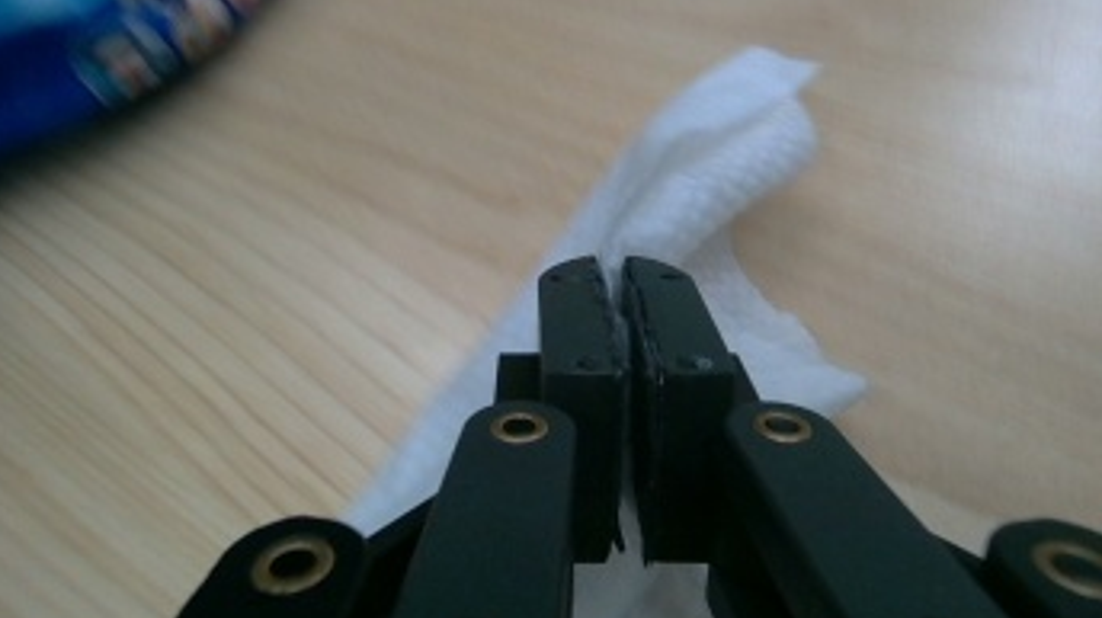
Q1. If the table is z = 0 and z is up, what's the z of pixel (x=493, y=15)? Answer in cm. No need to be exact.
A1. ~0cm

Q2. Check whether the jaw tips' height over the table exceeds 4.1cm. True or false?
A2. false

